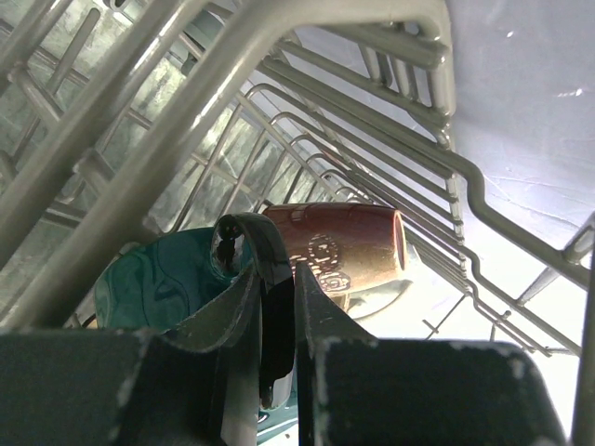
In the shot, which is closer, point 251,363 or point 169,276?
point 251,363

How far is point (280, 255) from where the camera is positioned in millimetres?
133

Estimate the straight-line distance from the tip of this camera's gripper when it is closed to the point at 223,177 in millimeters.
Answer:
131

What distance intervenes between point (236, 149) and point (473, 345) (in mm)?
236

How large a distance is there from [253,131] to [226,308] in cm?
18.3

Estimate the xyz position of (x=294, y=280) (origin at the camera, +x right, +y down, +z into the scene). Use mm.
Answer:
(-1, 19, 126)

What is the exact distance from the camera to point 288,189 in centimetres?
33.6

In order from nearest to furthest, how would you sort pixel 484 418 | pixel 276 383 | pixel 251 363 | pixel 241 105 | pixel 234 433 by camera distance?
pixel 484 418
pixel 234 433
pixel 251 363
pixel 276 383
pixel 241 105

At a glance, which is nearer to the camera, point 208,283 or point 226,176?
point 208,283

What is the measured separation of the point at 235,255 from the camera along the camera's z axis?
16.1 cm

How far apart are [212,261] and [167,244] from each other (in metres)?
0.02

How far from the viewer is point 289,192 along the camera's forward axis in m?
0.34

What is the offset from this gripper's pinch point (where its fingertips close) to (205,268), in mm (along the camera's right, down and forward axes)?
(-35, 2, 17)

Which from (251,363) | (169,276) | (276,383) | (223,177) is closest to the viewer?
(251,363)

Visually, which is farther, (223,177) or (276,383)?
(223,177)

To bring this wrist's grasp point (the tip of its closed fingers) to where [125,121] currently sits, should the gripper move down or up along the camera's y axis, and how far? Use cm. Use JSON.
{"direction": "up", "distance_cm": 7.1}

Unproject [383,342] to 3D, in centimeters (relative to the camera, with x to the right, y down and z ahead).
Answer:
(0.8, 1.1, 3.4)

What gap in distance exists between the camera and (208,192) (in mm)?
260

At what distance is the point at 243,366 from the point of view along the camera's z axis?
0.08m

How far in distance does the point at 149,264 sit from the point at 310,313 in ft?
0.34

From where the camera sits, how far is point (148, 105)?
0.19 meters

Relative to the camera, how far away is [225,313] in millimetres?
90

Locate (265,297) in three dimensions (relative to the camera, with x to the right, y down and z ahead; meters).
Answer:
(-0.010, 0.024, 0.121)

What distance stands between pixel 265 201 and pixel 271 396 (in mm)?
210

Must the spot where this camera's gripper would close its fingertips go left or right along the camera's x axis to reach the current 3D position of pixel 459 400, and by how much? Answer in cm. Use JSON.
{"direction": "right", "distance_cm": 2.0}

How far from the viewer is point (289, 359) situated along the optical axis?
0.13 metres

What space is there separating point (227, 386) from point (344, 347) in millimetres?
41
